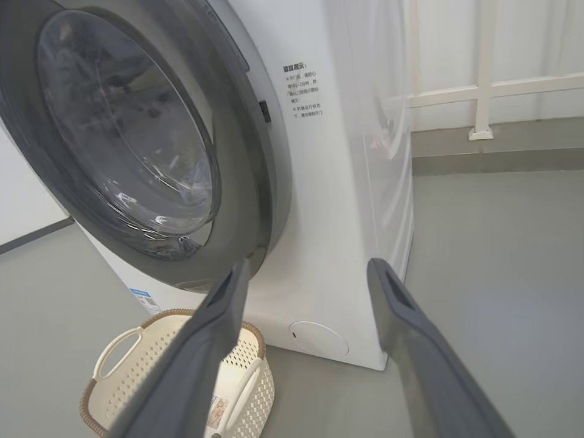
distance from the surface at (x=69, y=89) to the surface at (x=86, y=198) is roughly 17.5cm
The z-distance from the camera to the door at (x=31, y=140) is 45.2cm.
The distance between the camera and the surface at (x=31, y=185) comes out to 132.3cm.
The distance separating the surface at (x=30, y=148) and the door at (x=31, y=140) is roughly 1.3cm.
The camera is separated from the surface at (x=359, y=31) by 28.4cm.
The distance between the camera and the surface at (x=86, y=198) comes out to 49.8cm.
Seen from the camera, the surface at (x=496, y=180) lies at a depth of 82.8cm.
